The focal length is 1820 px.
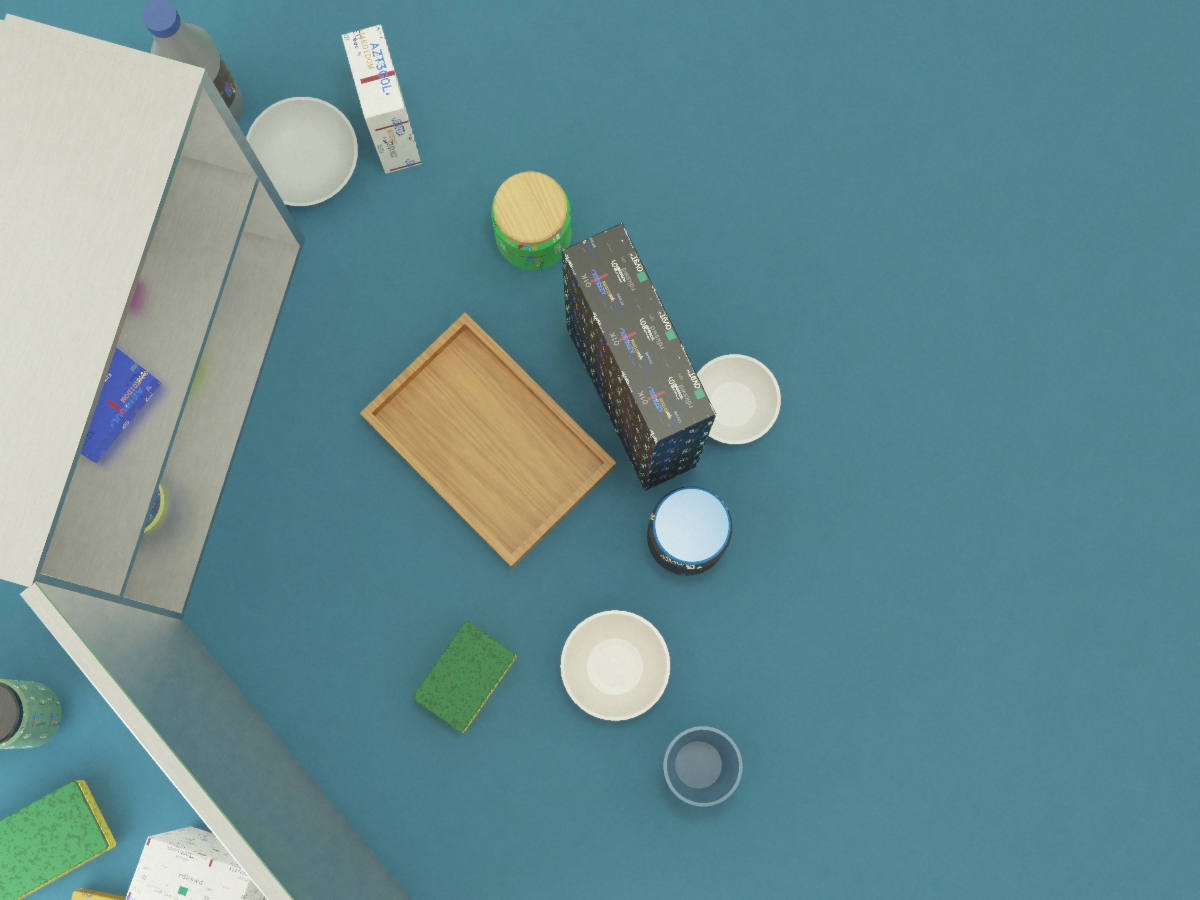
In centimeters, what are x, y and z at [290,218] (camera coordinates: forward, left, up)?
(172.3, 29.3, 21.9)

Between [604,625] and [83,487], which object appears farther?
[604,625]

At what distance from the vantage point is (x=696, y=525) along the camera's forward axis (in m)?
1.66

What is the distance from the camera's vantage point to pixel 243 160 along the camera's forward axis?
152.6cm

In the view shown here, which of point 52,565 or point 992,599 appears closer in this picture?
point 52,565

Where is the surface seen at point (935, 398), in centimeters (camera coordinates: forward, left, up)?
(178.3, -32.9, 5.0)

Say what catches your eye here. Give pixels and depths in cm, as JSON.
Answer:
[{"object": "jar", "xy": [689, 531], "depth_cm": 166.1}, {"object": "bowl", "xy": [615, 665], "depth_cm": 173.9}]

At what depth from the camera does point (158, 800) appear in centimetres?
172.2

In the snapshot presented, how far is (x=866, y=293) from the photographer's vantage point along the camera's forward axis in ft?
5.90

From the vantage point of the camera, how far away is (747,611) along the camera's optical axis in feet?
5.75

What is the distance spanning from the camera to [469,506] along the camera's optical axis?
1.76m

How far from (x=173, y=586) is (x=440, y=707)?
283 mm

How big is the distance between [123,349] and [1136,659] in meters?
0.98

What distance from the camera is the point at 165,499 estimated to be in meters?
1.75

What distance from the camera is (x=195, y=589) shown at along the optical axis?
1753mm

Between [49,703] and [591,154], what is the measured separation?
29.25 inches

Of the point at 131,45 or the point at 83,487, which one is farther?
the point at 131,45

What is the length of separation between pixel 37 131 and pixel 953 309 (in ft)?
2.94
